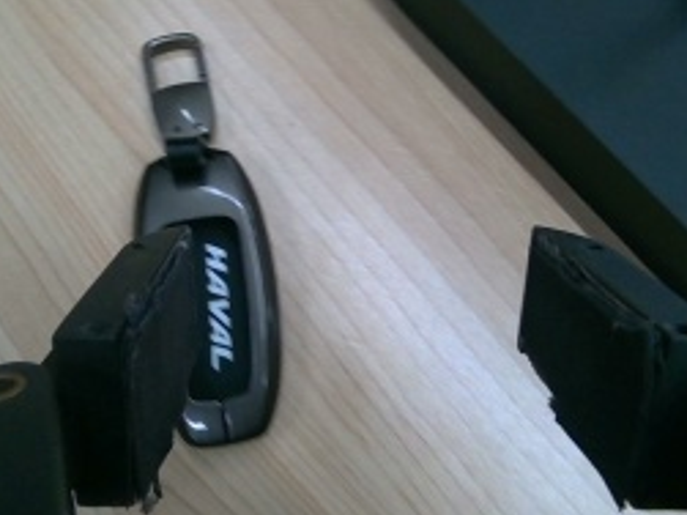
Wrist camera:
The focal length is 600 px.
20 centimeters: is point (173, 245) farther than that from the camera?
no
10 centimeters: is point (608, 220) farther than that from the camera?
yes
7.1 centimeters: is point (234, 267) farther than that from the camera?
yes
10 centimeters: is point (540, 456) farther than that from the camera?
yes
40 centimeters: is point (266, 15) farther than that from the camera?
no
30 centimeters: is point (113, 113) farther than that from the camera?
no
